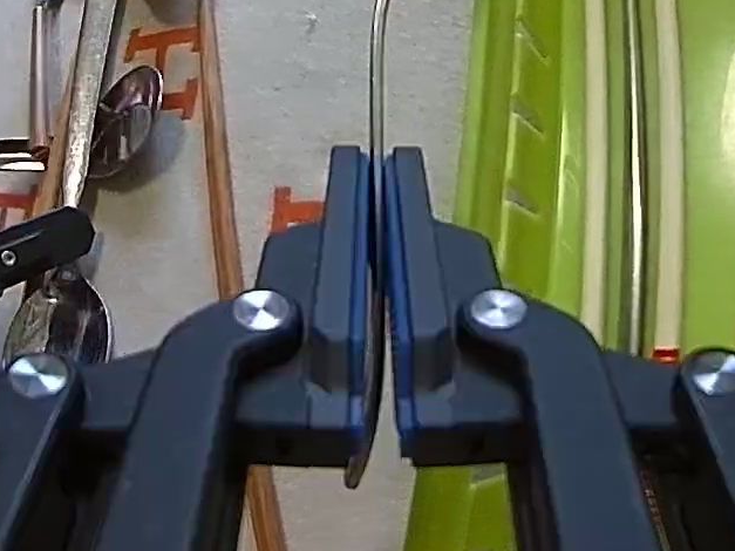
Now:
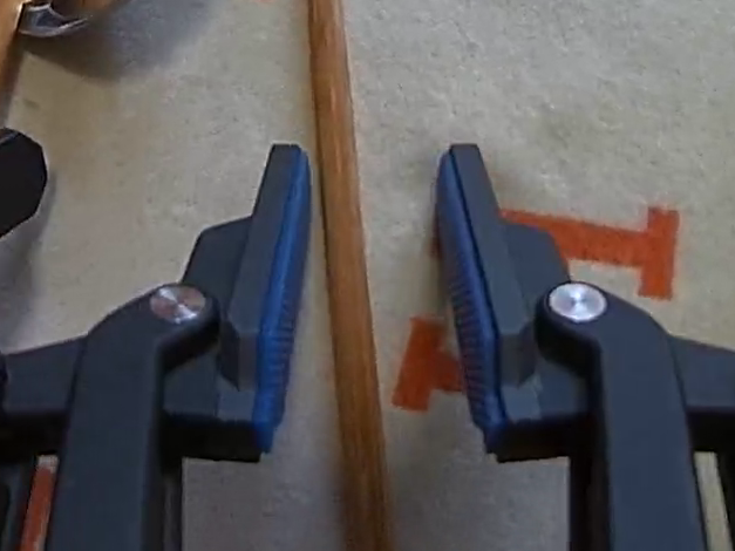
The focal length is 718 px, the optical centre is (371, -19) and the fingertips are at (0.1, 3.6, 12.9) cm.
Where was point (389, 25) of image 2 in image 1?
[245, 115]
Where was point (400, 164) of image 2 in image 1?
[255, 192]
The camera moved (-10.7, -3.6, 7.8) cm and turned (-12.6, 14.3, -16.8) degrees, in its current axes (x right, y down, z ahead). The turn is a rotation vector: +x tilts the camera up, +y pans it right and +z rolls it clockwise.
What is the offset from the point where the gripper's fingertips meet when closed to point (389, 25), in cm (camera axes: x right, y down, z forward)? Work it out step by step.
Match in image 1: (245, 115)
Lens distortion: small
With the camera's turn undone = (245, 115) rotated by (12.6, -14.3, 16.8) degrees = (39, -111)
Parallax in x = 39 − 389 = -350 px
Pixels from centre = 39 − 371 = -332 px
Depth = (focal length × move right − pixels from centre × move ahead) / parallax = (718 × (-10.7) − (-332) × 7.8) / (-350) = (-7682.6 − (-2589.6)) / (-350) = -5093 / (-350) = 14.6 cm
Right of the camera = (x − centre x) × depth / focal length = (389 − 371) × 14.6 / 718 = 0.4 cm
Down from the camera = (y − centre y) × depth / focal length = (25 − (-19)) × 14.6 / 718 = 0.9 cm
Offset = (right, down, depth) − fingertips = (0.4, 0.9, 14.6) − (0.1, 3.6, 12.9) = (0.3, -2.7, 1.7) cm
Between the fingers? no
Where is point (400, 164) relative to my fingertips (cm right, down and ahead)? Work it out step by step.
Match in image 1: (255, 192)
Lens distortion: small
With the camera's turn undone = (255, 192) rotated by (12.6, -14.3, 16.8) degrees = (31, -31)
Parallax in x = 31 − 400 = -369 px
Pixels from centre = 31 − 371 = -340 px
Depth = (focal length × move right − pixels from centre × move ahead) / parallax = (718 × (-10.7) − (-340) × 7.8) / (-369) = (-7682.6 − (-2652)) / (-369) = -5030.6 / (-369) = 13.6 cm
Right of the camera = (x − centre x) × depth / focal length = (400 − 371) × 13.6 / 718 = 0.5 cm
Down from the camera = (y − centre y) × depth / focal length = (164 − (-19)) × 13.6 / 718 = 3.5 cm
Offset = (right, down, depth) − fingertips = (0.5, 3.5, 13.6) − (0.1, 3.6, 12.9) = (0.4, -0.1, 0.7) cm
Between the fingers? maybe
